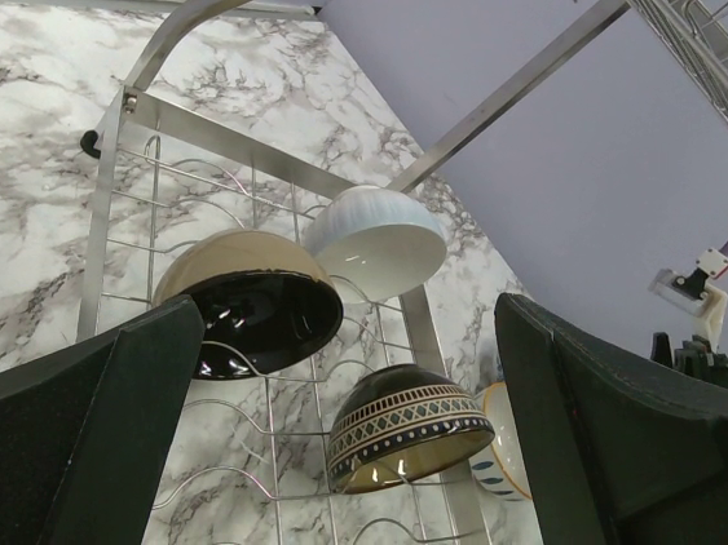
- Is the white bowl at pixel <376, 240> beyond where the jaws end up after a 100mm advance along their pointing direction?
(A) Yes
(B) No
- (A) Yes
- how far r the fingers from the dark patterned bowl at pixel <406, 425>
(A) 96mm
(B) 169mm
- (B) 169mm
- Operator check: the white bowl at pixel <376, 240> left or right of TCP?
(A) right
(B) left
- (A) right
